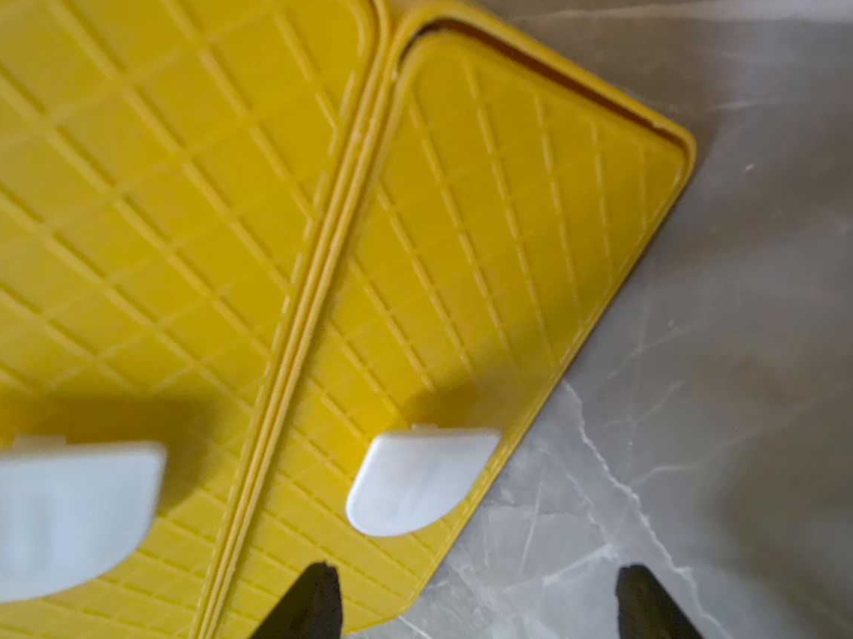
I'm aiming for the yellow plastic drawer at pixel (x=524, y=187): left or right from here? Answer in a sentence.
Relative to my fingers, the yellow plastic drawer at pixel (x=524, y=187) is on my right.
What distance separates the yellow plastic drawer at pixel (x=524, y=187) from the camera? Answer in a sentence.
In camera coordinates, the yellow plastic drawer at pixel (x=524, y=187) has a depth of 97 millimetres.
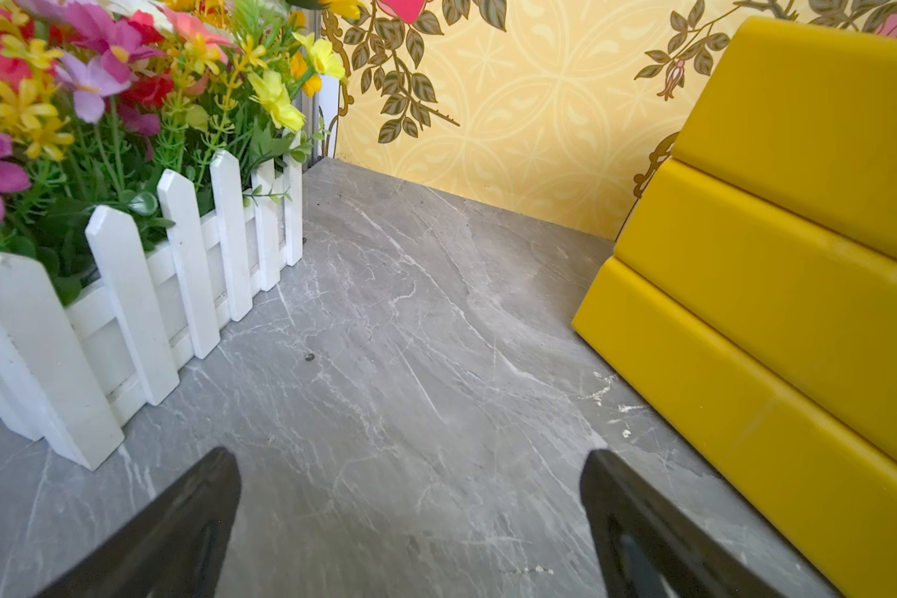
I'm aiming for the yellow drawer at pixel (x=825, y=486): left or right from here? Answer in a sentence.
Relative to my fingers, the yellow drawer at pixel (x=825, y=486) is on my right.
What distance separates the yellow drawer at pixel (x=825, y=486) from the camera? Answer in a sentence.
In camera coordinates, the yellow drawer at pixel (x=825, y=486) has a depth of 190 millimetres.
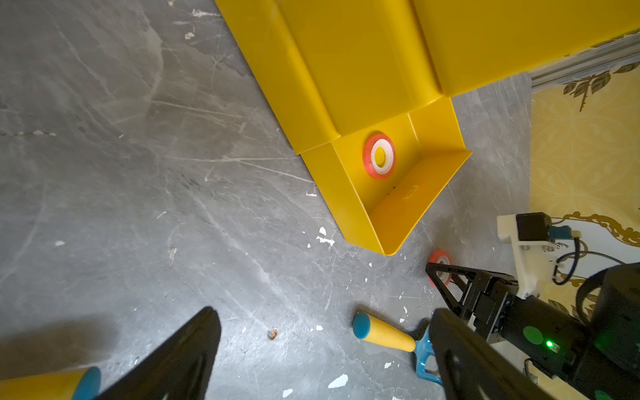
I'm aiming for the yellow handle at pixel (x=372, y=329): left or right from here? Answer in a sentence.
Relative to my fingers, the yellow handle at pixel (x=372, y=329) is on my right.
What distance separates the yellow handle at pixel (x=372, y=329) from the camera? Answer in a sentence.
In camera coordinates, the yellow handle at pixel (x=372, y=329) has a depth of 247 millimetres.
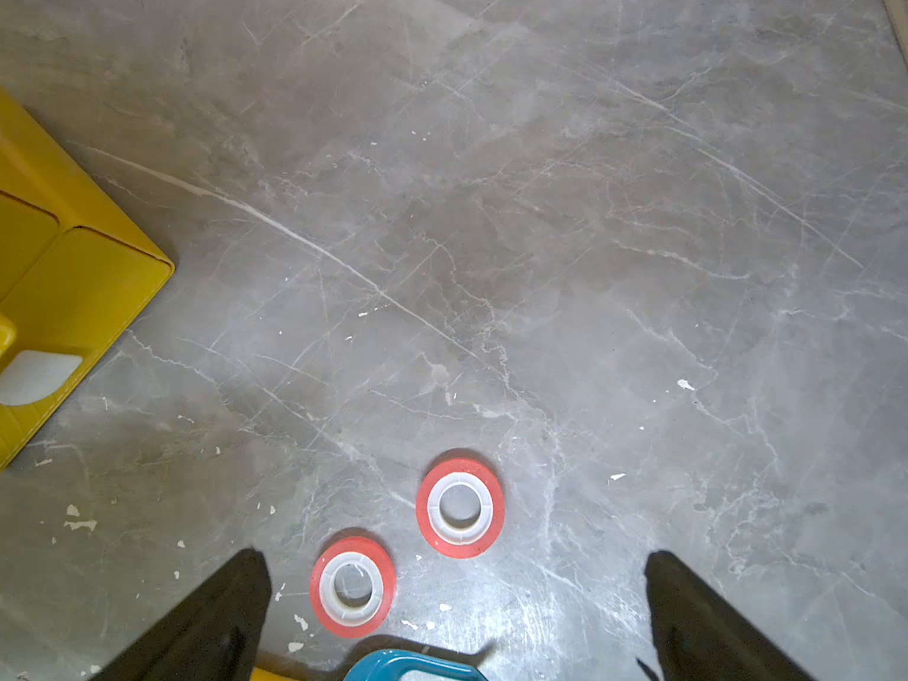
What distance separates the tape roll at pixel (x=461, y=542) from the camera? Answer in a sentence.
In camera coordinates, the tape roll at pixel (x=461, y=542) has a depth of 241 millimetres.
